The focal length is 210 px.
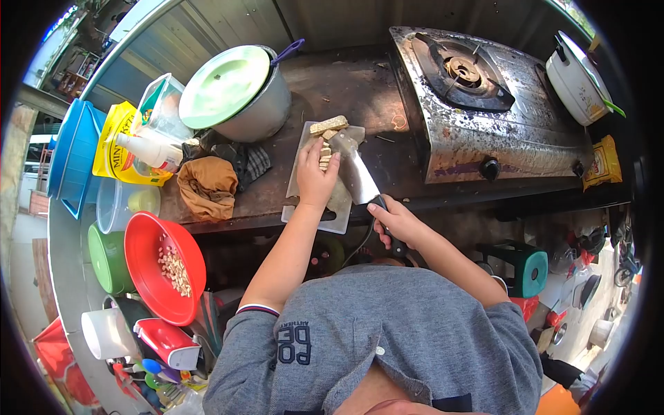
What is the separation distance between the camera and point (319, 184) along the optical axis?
38.5 cm

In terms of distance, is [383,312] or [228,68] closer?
[383,312]

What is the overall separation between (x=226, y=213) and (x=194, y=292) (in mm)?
203

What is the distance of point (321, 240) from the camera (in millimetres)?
1028

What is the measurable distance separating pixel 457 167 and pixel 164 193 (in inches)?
31.46

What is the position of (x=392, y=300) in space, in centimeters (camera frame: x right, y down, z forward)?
(8.3, 10.6, 23.0)

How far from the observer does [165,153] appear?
1.386 feet

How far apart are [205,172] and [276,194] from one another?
6.83 inches

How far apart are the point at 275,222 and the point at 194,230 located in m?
0.260

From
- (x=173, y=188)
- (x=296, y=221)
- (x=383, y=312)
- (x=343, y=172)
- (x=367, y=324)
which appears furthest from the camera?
(x=173, y=188)

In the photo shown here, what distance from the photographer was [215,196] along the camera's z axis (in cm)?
45.1

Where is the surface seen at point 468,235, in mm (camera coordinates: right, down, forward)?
(964, 159, 1172)

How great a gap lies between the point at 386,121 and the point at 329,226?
0.271 m

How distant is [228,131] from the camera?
1.404ft

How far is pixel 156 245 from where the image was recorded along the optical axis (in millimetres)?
541

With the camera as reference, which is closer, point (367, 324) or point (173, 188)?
point (367, 324)

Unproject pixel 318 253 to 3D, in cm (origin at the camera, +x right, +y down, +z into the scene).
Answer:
(-2.4, 20.6, 103.3)

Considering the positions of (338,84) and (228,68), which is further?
(338,84)

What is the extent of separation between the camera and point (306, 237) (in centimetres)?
37.0

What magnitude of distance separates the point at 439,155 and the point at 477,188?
17.2 cm

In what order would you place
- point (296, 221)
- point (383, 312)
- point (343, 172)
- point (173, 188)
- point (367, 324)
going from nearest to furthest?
1. point (367, 324)
2. point (383, 312)
3. point (296, 221)
4. point (343, 172)
5. point (173, 188)

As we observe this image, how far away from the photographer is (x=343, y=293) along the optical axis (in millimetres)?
252

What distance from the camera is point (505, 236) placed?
1155 millimetres
